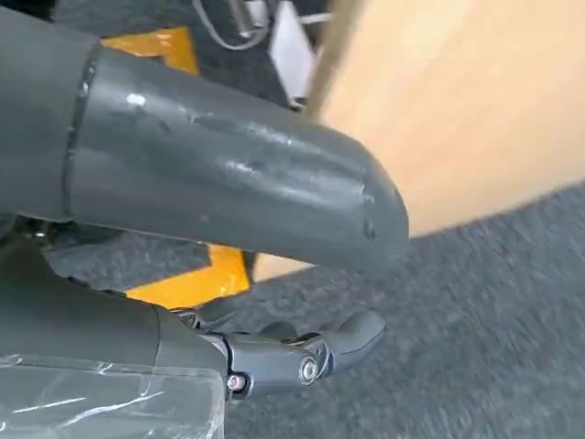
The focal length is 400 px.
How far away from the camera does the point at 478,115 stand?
0.23 meters

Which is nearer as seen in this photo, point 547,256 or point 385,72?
point 385,72

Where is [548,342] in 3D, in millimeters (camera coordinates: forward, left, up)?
(756, -485, -233)

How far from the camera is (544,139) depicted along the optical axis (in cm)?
32.0

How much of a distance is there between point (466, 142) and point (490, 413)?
0.64m

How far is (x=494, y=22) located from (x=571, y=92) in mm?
134

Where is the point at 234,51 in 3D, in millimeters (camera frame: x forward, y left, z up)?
(812, 120, 346)

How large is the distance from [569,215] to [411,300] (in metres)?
0.40

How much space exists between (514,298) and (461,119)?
2.214 feet

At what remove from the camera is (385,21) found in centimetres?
12.0

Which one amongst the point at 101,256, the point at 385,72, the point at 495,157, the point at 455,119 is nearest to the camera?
the point at 385,72

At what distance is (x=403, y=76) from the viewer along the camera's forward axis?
155 millimetres

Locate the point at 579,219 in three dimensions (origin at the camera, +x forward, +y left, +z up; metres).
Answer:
(0.838, -0.598, 0.001)

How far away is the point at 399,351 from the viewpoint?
713mm

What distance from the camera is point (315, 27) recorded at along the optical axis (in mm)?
717

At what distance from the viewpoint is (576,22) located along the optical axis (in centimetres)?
15.7

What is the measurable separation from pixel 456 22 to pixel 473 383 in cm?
73.8

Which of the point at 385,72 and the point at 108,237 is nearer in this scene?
the point at 385,72

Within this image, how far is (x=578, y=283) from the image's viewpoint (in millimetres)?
798

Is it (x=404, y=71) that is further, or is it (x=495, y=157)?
(x=495, y=157)

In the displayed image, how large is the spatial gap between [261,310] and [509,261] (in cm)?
49.7

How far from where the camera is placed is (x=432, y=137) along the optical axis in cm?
23.8

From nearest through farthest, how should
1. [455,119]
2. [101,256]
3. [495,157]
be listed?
[455,119] < [495,157] < [101,256]
